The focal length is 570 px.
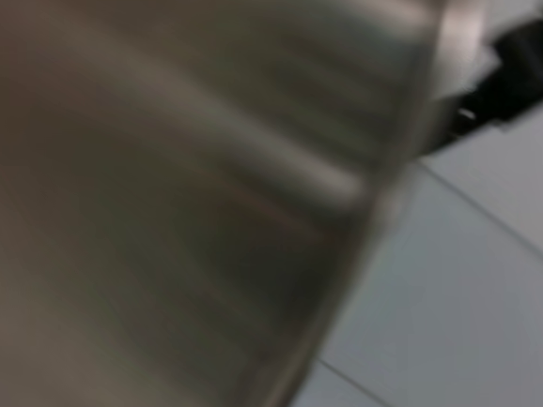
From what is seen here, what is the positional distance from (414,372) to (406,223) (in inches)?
7.15

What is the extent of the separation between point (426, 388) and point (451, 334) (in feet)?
0.27

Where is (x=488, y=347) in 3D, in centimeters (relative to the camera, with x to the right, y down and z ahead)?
(23.9, 15.9, 62.6)

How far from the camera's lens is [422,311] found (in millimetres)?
638

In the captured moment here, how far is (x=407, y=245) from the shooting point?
0.69 m

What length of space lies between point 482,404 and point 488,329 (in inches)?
3.41

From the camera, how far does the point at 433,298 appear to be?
25.81 inches

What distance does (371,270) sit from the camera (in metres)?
0.65

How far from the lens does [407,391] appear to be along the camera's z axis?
1.857 feet

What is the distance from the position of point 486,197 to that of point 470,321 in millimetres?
149

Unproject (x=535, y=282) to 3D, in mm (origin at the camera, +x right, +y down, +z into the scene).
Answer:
(307, 93, 662)

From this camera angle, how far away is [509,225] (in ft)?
2.21

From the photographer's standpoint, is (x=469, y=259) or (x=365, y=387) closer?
(x=365, y=387)

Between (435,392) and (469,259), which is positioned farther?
(469,259)

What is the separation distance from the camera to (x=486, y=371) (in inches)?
24.00

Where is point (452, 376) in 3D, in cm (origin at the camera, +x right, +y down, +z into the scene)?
(19.1, 18.3, 59.8)

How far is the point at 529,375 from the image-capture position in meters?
0.62

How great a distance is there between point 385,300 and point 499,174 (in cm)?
21.0

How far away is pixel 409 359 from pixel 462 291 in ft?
0.41

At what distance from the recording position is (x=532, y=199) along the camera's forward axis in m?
0.67

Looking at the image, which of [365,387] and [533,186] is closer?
[365,387]
